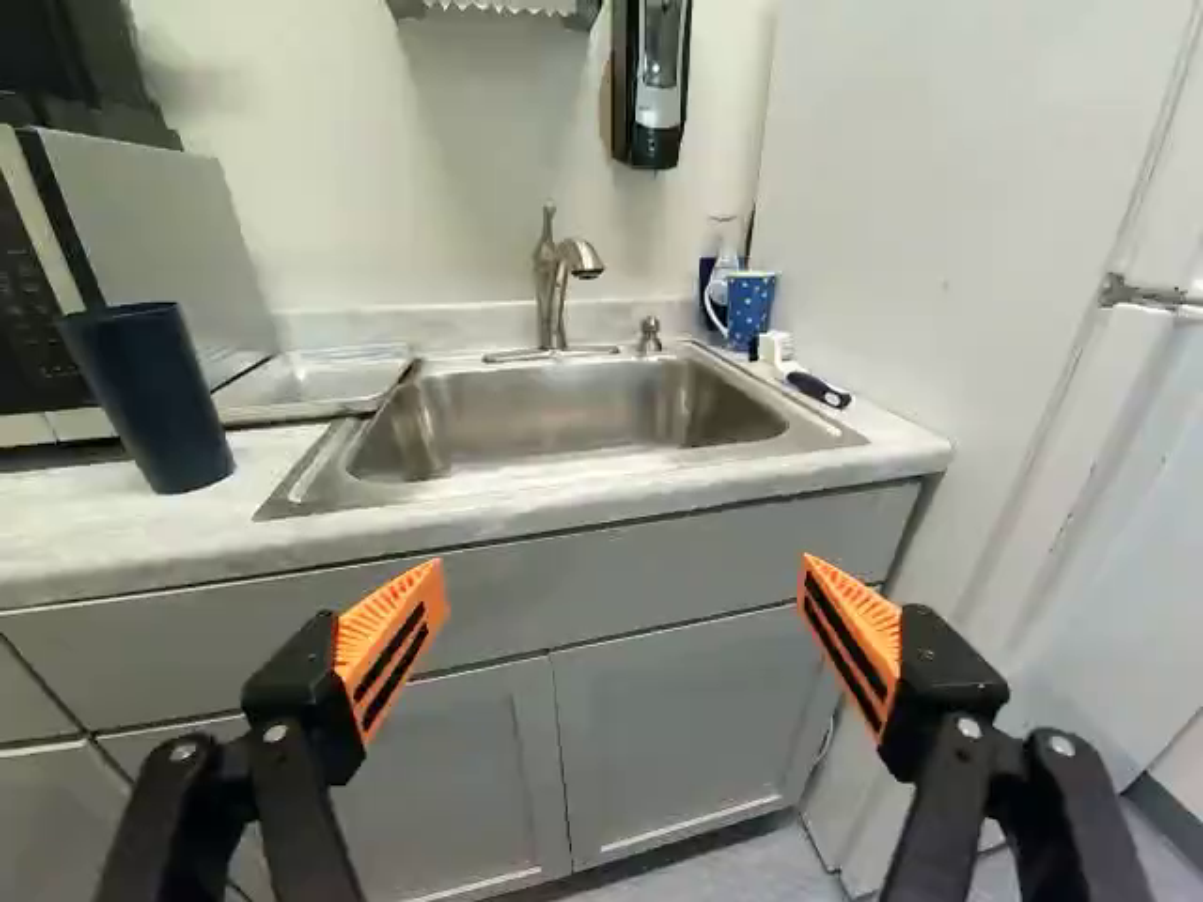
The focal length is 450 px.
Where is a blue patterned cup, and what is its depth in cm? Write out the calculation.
Location: (749, 290)
Endpoints: (747, 350), (753, 271)
Size in pixels = √((753 − 747)² + (350 − 271)²) = 79 px
Actual size ≈ 14.0 cm
Depth = focal length × actual size / size in pixels = 450 × 14.0 / 79 = 79.7 cm
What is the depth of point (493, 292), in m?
0.891
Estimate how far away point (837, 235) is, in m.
0.671
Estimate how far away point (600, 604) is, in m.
0.502
